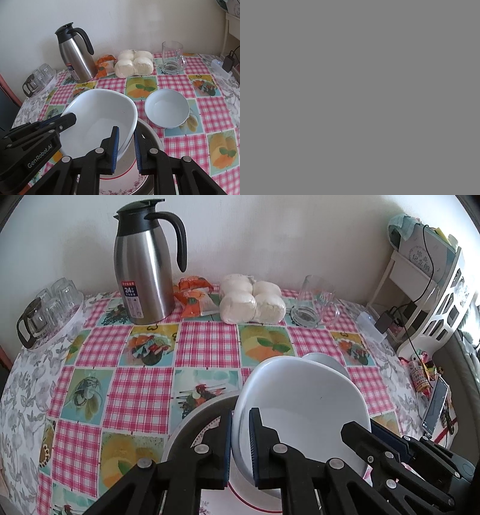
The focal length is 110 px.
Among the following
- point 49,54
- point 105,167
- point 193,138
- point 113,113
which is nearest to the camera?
point 105,167

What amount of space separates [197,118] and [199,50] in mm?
458

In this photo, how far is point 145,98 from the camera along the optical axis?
350mm

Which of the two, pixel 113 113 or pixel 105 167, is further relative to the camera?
pixel 113 113

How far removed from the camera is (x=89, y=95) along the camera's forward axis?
6.42 inches

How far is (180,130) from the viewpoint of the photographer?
0.252 m

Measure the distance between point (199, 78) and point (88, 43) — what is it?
0.447 metres

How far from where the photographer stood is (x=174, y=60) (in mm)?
341

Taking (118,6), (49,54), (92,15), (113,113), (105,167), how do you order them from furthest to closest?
1. (49,54)
2. (92,15)
3. (118,6)
4. (113,113)
5. (105,167)

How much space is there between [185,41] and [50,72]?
832 millimetres

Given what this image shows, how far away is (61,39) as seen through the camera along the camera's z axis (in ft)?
1.146

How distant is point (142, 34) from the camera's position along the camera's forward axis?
48.3 centimetres

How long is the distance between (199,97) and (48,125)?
39.4 cm

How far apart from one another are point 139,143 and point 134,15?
0.541 meters

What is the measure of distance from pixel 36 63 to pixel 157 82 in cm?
88.5

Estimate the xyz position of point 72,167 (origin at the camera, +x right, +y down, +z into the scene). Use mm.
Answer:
(-33, 48, 59)

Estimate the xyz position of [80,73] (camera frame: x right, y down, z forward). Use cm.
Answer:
(-17.7, -10.9, 45.6)

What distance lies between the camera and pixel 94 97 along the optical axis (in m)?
0.165

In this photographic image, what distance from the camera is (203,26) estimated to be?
1.171ft

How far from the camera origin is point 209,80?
1.064 ft

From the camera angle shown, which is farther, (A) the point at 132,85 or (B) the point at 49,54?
(B) the point at 49,54

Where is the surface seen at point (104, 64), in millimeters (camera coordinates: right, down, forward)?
(-69, -144, 464)

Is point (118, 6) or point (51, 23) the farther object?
point (51, 23)
